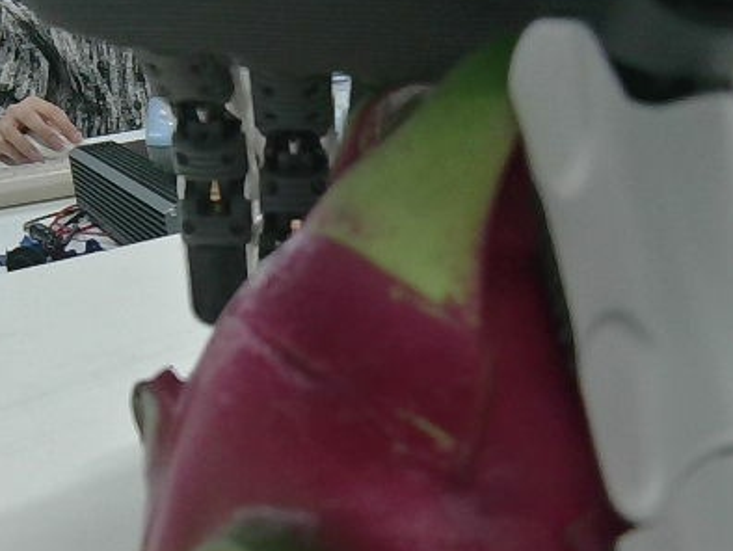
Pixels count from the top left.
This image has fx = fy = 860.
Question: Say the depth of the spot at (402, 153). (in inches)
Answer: 3.4 in

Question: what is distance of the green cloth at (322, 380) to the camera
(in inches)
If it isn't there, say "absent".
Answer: absent

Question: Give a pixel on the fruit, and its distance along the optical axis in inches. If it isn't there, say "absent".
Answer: (393, 494), 3.2 in

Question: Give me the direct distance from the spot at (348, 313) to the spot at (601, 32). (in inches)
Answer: 1.4 in

